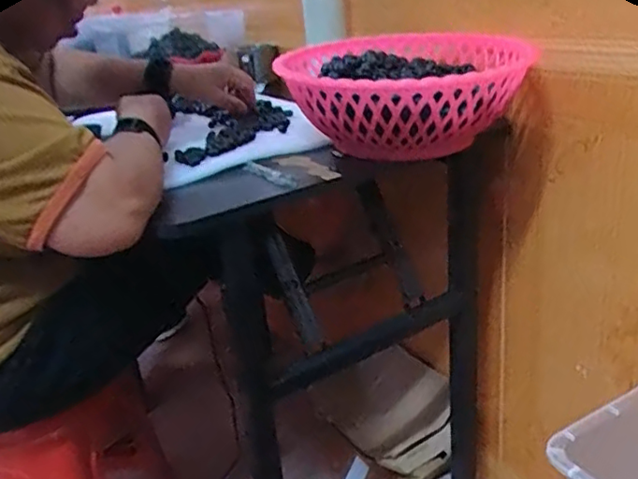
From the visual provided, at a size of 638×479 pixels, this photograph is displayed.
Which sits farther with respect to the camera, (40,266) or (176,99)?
(176,99)

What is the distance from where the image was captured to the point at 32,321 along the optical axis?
717 mm

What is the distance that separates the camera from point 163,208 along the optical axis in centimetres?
66.3

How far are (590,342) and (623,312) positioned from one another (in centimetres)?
8.0

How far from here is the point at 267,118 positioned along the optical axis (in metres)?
0.914

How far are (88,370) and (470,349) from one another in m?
0.556

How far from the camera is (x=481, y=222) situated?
2.796 feet

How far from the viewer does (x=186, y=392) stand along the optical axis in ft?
5.000

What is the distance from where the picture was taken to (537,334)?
0.907 metres

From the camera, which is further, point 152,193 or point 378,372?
point 378,372

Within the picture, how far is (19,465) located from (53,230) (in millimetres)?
417

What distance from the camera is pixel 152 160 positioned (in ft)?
2.230

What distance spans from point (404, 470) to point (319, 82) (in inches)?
27.13

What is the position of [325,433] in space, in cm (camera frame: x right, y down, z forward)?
(1.3, 40.1, 126.9)

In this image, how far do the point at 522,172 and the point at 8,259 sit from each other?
2.111ft

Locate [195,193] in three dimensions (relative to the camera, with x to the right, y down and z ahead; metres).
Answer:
(-0.144, -0.054, 0.719)

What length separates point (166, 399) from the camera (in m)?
1.497

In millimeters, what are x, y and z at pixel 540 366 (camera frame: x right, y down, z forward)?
(331, 190, 920)

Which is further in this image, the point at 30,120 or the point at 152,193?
the point at 152,193

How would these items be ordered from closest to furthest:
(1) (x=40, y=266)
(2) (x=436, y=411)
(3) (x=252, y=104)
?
(1) (x=40, y=266), (3) (x=252, y=104), (2) (x=436, y=411)

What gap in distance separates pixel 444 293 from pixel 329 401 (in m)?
0.443

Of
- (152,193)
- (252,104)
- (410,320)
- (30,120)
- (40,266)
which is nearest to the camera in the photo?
(30,120)

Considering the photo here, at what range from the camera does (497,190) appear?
33.18 inches
